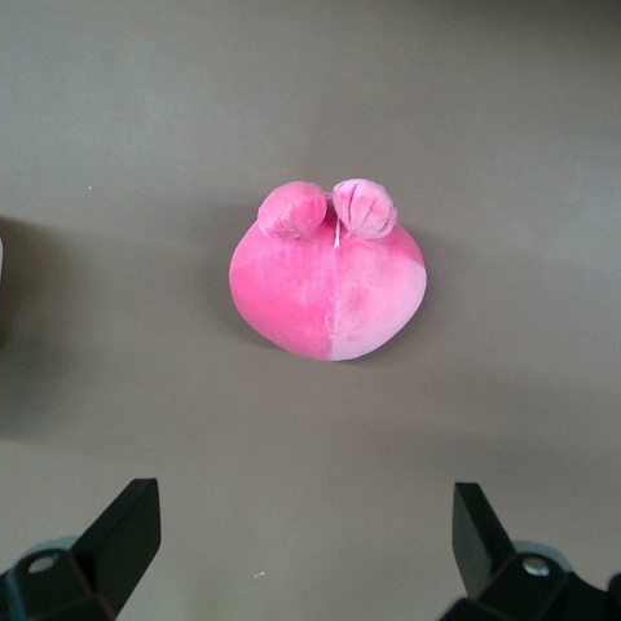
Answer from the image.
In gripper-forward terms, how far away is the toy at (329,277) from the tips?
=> Looks like 26.9 cm.
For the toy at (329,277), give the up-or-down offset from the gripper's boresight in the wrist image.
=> It's 5.9 cm up.
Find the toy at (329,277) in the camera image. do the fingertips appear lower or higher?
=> The fingertips are lower in the camera image.
